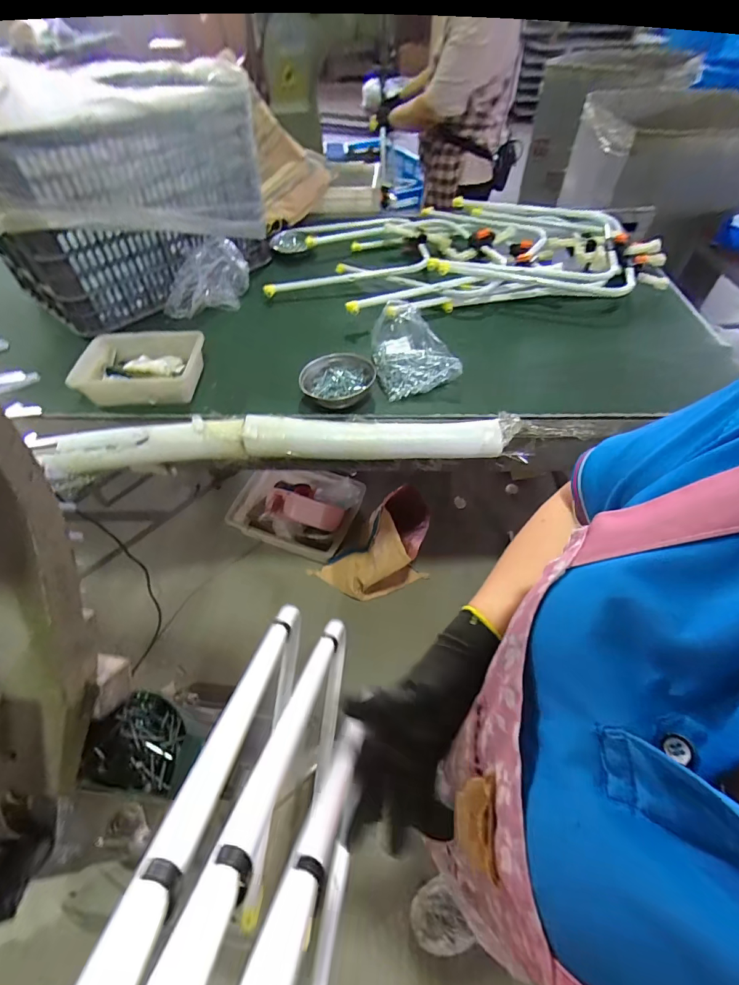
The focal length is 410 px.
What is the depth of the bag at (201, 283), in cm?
99.8
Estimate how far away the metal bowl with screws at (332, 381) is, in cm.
82.8
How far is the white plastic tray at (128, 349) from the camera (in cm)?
83.4
